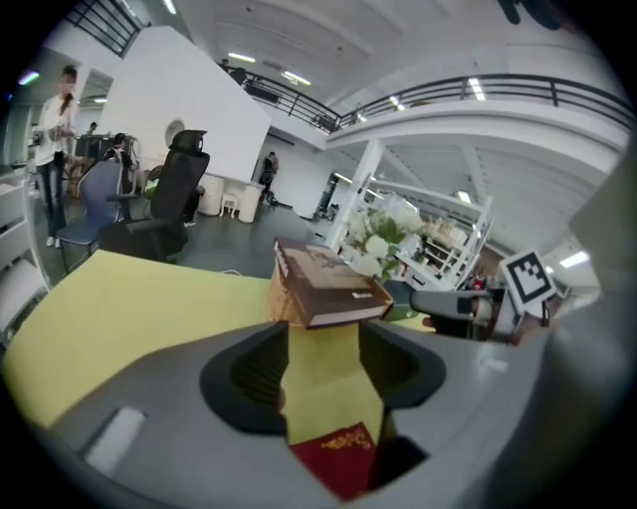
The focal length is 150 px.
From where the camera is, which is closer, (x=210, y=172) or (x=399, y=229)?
(x=399, y=229)

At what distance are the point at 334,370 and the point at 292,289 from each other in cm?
17.6

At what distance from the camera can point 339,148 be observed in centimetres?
373.8

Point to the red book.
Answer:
(338, 456)

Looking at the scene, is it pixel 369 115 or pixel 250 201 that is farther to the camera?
pixel 369 115

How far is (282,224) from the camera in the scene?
3.550 metres

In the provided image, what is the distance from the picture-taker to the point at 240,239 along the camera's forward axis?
6.728 ft

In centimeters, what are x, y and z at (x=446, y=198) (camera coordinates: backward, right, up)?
(-131.4, 137.2, 54.3)

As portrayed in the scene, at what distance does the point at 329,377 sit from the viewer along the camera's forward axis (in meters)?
0.213

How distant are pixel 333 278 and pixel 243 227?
261.3 cm

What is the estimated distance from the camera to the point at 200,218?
205.0 centimetres

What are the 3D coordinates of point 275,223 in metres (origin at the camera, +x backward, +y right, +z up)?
(-3.395, -1.063, 0.579)

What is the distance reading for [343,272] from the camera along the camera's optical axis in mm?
300

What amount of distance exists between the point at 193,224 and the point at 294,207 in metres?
4.121

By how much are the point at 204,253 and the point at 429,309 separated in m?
1.927

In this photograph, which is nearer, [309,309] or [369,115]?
[309,309]

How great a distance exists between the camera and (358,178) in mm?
2594

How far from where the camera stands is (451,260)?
4868 mm
